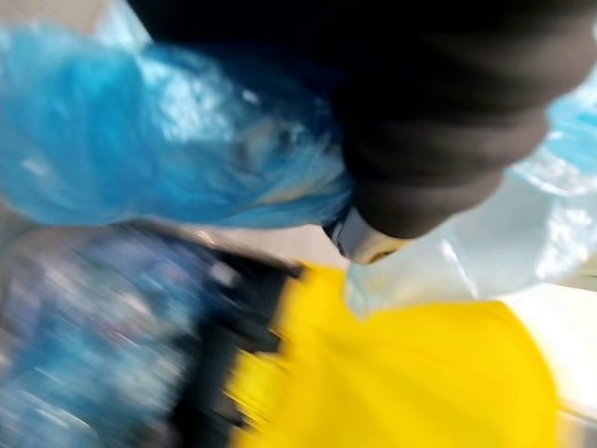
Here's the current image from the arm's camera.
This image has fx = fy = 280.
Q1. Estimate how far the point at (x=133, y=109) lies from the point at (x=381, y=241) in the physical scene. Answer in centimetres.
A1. Approx. 7.7 centimetres

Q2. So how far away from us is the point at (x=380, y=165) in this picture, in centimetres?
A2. Approx. 6.5 centimetres

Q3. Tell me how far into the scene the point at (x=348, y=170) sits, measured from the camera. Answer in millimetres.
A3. Approx. 77 millimetres

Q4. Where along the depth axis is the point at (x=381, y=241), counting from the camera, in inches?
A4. Approx. 3.5 inches

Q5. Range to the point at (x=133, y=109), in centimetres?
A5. Approx. 6.9 centimetres

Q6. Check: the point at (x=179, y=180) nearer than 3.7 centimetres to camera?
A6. No

